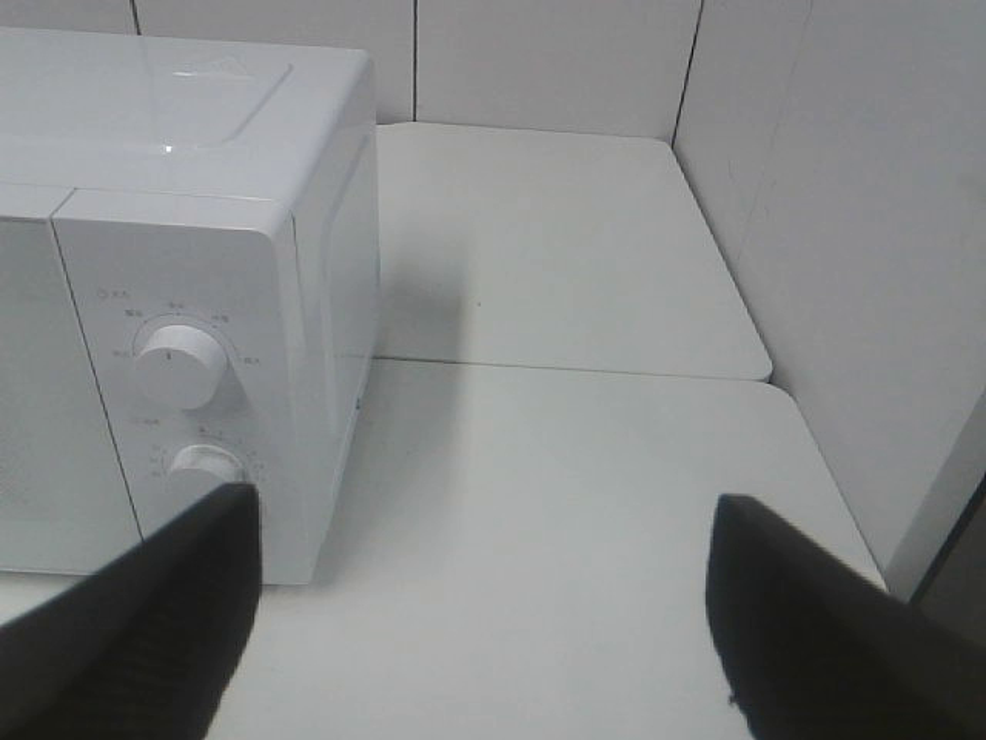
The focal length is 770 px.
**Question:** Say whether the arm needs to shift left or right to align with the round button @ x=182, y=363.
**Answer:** left

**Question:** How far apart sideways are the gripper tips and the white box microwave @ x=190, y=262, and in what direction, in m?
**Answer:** left by 0.123 metres

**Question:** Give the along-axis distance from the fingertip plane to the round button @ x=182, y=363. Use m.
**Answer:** about 0.212 metres

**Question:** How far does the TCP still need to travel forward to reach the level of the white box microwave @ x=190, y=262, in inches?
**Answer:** about 8.5 inches

